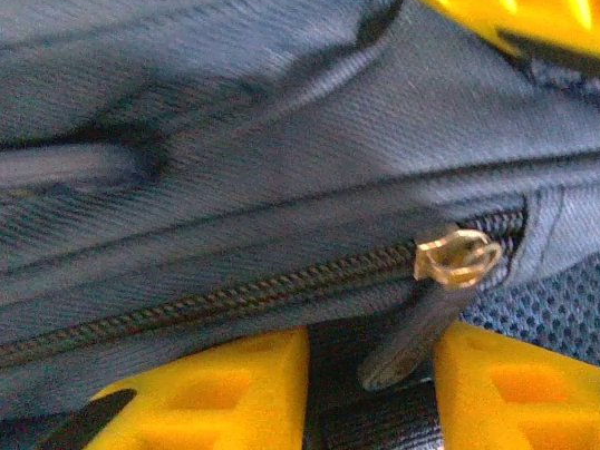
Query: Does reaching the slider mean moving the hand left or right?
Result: right
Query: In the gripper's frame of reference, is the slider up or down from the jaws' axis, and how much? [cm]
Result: 2.7 cm up
